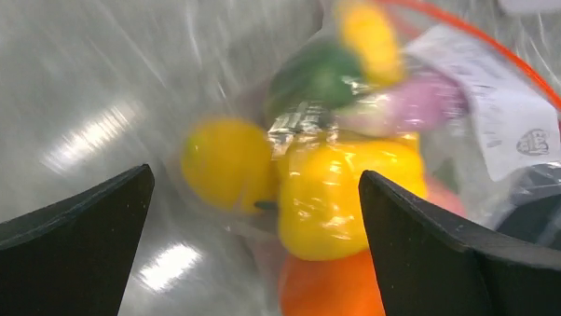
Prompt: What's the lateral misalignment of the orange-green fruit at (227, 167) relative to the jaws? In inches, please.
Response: I'd say 0.8 in left.

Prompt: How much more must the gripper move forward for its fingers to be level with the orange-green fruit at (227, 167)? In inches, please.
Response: The orange-green fruit at (227, 167): 1.9 in.

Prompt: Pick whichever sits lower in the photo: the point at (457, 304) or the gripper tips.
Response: The point at (457, 304) is lower in the photo.

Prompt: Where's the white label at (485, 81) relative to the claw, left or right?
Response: My answer: right.

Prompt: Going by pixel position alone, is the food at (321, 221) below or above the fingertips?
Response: In the photo, the food at (321, 221) is below the fingertips.

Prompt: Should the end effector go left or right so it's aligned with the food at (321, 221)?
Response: Right, no doubt.

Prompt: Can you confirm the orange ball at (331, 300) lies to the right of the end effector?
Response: yes

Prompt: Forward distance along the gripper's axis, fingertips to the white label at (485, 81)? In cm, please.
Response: Estimated 8.7 cm.

